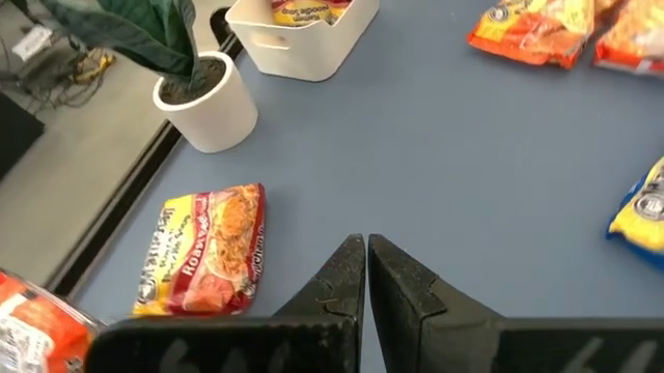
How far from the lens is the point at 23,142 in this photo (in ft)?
6.27

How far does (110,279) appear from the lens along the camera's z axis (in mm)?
336

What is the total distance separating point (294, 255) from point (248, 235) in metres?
0.04

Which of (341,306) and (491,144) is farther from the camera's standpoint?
(491,144)

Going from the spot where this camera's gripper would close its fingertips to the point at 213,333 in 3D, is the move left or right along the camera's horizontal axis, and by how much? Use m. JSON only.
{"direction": "left", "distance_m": 0.023}

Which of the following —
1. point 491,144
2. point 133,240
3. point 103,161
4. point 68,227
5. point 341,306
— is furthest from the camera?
point 103,161

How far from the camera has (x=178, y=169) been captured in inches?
15.79

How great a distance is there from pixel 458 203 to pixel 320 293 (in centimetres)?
25.5

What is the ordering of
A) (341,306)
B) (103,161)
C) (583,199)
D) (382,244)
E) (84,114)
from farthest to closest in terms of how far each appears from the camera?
(84,114) → (103,161) → (583,199) → (382,244) → (341,306)

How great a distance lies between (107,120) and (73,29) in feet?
6.73

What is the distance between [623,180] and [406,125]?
0.19m

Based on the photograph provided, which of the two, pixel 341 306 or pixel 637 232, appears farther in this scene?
pixel 637 232

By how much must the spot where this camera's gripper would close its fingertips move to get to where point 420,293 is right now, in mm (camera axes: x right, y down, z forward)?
(7, 2, -43)

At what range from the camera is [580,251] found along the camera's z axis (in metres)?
0.25

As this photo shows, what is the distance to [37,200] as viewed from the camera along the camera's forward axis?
1.69m

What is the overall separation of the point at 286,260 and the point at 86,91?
2.56 meters

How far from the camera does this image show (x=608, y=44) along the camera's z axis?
322 mm

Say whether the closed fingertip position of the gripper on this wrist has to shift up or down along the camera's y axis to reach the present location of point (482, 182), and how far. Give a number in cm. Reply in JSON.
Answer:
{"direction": "up", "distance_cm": 2.5}

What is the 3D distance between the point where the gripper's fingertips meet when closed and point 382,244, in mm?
13

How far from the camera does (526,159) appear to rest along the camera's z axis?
30.4cm

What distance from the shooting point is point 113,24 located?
0.26 metres

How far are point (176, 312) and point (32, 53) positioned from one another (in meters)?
3.04

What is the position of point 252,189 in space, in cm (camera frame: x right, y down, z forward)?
(-7.9, -0.1, 32.2)

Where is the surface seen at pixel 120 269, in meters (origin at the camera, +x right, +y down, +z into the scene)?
(-0.218, 0.082, 0.340)

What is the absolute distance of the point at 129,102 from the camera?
6.561ft

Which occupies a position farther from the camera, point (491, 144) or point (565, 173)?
point (491, 144)

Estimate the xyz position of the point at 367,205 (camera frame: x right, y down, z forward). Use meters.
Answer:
(0.031, 0.015, 0.316)
